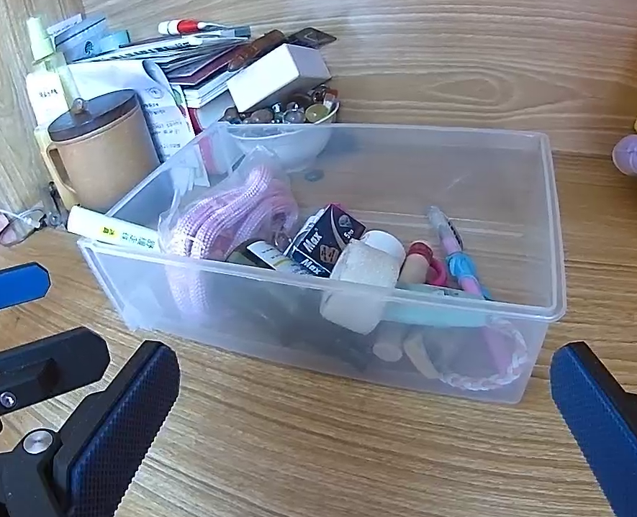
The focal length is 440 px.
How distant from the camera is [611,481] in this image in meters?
0.065

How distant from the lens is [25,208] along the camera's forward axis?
1.577 ft

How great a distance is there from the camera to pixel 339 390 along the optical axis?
0.230m

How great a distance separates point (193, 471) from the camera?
203 millimetres

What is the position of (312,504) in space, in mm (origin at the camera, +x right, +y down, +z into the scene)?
(-5, 113, 182)

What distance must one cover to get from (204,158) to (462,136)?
0.197 metres

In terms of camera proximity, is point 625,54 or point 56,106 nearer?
point 625,54

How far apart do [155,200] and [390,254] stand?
165 millimetres

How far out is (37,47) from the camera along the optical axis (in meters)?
0.332

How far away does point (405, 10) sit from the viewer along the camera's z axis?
0.351m

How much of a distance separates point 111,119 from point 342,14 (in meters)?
0.233

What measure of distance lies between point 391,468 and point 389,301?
0.270ft

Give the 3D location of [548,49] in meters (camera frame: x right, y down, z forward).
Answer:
(0.198, -0.180, 0.318)

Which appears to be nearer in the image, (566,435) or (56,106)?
(566,435)

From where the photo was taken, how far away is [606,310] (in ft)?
0.742

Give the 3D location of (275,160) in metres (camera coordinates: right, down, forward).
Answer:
(-0.029, -0.064, 0.290)

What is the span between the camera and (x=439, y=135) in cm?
28.1

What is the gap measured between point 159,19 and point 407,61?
0.306 m

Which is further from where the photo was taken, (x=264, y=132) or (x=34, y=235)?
(x=34, y=235)

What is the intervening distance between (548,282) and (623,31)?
0.276 metres

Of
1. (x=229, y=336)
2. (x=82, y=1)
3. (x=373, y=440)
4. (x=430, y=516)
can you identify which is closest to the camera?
(x=430, y=516)

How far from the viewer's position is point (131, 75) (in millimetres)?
354

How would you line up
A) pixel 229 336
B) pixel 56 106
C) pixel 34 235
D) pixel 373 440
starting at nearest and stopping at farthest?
pixel 373 440 < pixel 229 336 < pixel 56 106 < pixel 34 235
